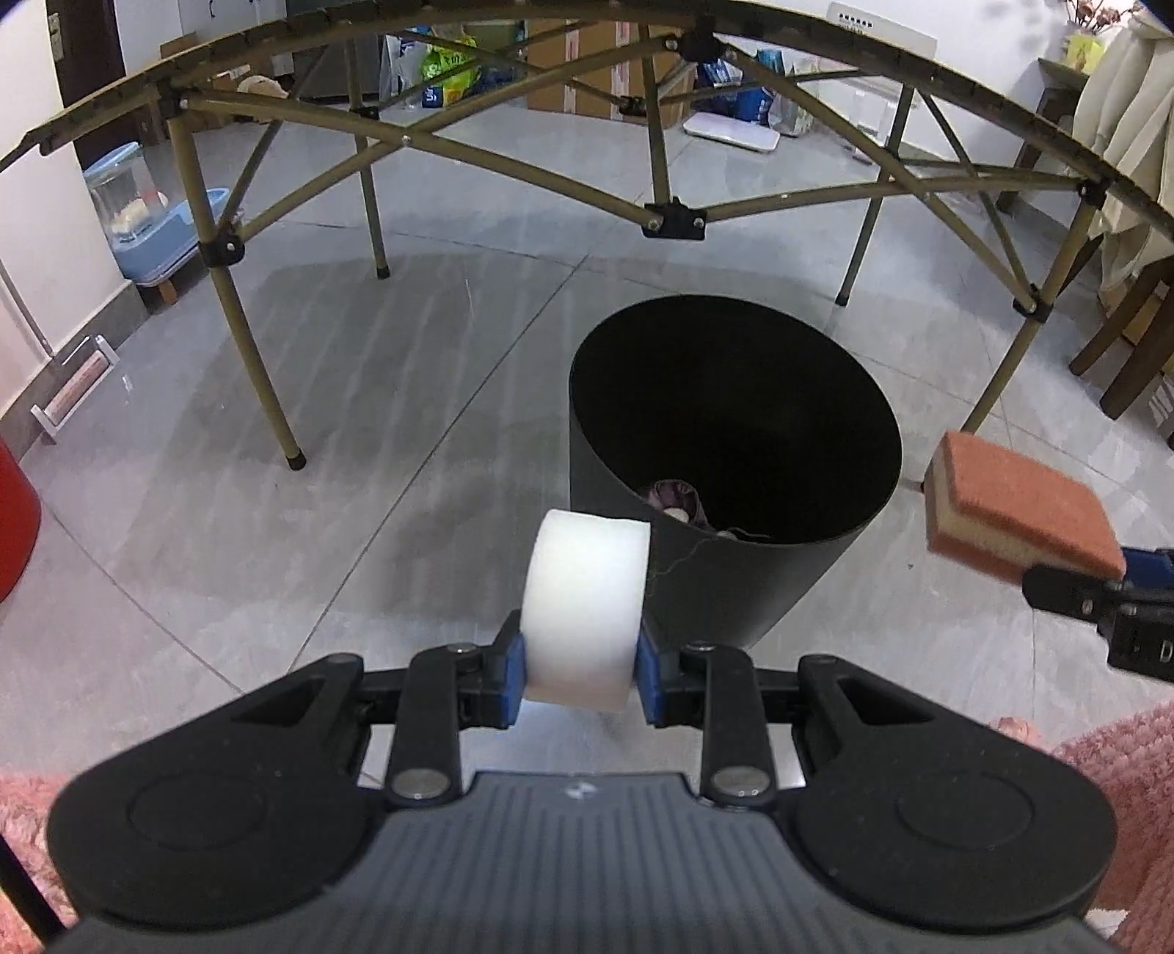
Query: Hey, can you tell me if the white foam roll is narrower than 1 cm?
Result: No
Query: In the image, going from the white foam roll to the black bin at 723,395, is the direction up or down?
Result: up
Query: Which is true of the white foam roll compared with the black bin at 723,395: it is farther from the camera, or it is closer to the camera?
Result: closer
